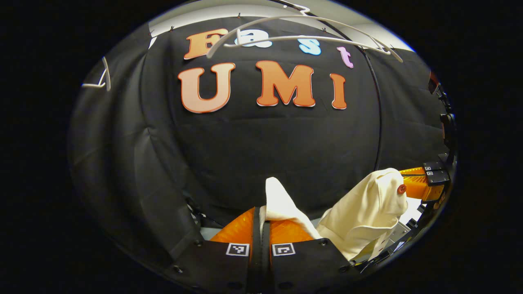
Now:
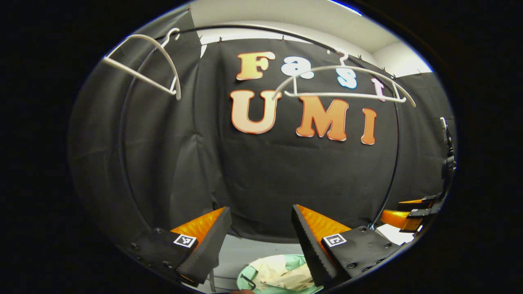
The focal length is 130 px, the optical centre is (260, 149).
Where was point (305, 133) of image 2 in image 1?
[267, 102]
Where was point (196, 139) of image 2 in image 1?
[148, 133]
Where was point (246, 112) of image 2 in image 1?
[197, 90]
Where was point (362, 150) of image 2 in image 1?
[334, 115]
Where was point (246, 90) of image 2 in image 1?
[194, 67]
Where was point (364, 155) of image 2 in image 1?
[337, 121]
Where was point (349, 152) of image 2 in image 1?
[321, 118]
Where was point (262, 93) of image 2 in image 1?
[213, 67]
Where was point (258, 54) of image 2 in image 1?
[209, 33]
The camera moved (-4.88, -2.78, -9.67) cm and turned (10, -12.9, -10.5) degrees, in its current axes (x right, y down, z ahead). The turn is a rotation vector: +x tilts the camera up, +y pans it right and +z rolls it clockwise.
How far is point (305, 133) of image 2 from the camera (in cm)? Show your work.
Match in image 1: (267, 102)
Lens distortion: too large to triangulate
Estimated depth ≈ 76.2 cm
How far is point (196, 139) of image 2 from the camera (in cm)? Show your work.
Match in image 1: (148, 133)
Lens distortion: too large to triangulate
Estimated depth ≈ 79.1 cm
